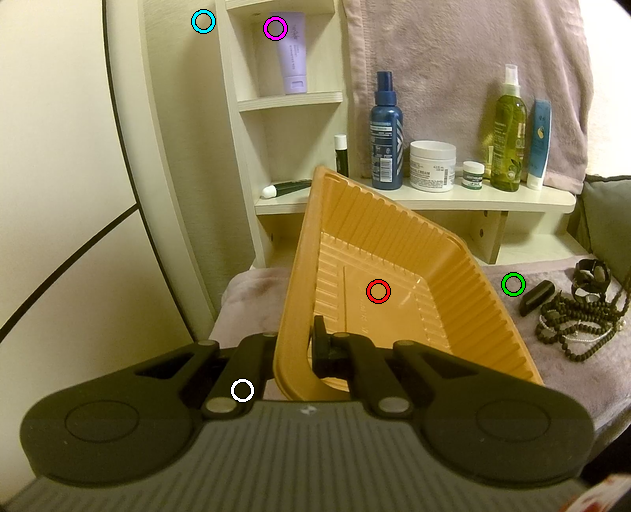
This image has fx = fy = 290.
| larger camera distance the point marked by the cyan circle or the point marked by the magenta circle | The point marked by the cyan circle |
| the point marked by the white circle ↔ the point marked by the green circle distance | 39 cm |
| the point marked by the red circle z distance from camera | 30 cm |
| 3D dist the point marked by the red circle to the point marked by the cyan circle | 44 cm |
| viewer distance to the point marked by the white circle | 6 cm |
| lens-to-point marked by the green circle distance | 32 cm |
